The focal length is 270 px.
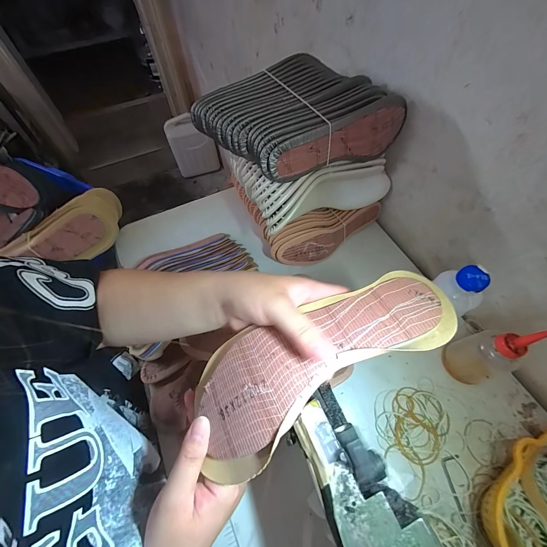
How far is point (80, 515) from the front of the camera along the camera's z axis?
0.202 meters

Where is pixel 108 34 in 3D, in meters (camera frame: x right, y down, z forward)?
(-1.073, -1.547, 1.741)

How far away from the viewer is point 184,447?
220 mm

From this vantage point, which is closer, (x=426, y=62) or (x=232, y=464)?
(x=232, y=464)

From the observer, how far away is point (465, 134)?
34.5 cm

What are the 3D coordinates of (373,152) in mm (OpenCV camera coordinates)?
(154, -186, 415)

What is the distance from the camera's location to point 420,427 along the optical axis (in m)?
0.383

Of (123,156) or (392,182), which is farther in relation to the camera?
(123,156)

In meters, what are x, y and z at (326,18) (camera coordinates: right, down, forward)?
(0.096, -0.461, 0.485)

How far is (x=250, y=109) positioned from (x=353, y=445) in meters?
0.399

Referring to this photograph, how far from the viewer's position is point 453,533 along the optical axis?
1.060 feet

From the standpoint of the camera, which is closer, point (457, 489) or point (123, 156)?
point (457, 489)

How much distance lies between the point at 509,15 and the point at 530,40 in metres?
0.033

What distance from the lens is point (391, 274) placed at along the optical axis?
24.9cm

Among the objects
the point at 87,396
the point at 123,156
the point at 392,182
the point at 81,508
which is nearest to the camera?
the point at 81,508

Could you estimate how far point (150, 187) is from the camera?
1.797 m

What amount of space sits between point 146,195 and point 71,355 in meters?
1.753

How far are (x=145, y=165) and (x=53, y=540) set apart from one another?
1869mm

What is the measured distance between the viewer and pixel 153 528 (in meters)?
0.204

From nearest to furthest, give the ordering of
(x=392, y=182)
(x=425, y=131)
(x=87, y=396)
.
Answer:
(x=87, y=396)
(x=425, y=131)
(x=392, y=182)

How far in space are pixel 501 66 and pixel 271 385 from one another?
40.2cm

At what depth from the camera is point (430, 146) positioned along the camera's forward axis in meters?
0.389

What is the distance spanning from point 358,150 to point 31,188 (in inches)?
26.18
